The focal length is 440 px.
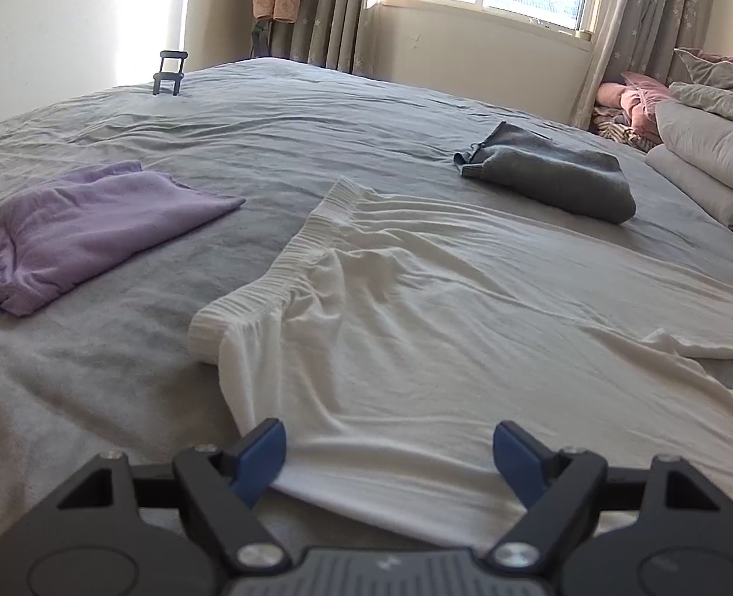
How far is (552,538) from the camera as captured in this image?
0.060m

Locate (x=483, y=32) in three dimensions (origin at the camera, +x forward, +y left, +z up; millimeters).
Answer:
(2184, -668, 1581)

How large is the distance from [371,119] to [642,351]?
64.8cm

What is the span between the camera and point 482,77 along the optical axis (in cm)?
231.0

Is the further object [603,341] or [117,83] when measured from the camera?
[117,83]

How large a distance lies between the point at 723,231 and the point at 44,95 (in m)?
2.120

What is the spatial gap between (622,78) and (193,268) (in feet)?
8.539

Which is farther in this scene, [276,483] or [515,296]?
[515,296]

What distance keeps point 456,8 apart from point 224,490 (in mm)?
2777

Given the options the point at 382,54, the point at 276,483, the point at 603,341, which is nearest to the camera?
the point at 276,483

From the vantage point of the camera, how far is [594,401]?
0.638 ft

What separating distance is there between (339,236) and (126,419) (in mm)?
184

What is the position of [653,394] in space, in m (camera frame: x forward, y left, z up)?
(0.204, -0.161, -0.052)

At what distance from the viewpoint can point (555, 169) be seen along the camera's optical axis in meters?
0.472

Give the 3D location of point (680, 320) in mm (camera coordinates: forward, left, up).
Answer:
(291, -255, -15)

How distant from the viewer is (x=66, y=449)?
128mm

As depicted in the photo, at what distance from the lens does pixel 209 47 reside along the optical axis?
2.086 meters

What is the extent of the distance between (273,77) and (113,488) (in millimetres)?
1448

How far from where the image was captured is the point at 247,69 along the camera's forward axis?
1.363m

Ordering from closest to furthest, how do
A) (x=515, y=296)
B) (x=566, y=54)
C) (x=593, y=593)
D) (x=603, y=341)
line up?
1. (x=593, y=593)
2. (x=603, y=341)
3. (x=515, y=296)
4. (x=566, y=54)

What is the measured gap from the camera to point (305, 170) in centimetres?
44.4

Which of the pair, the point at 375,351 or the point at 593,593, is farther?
the point at 375,351

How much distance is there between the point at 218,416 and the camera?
0.529ft
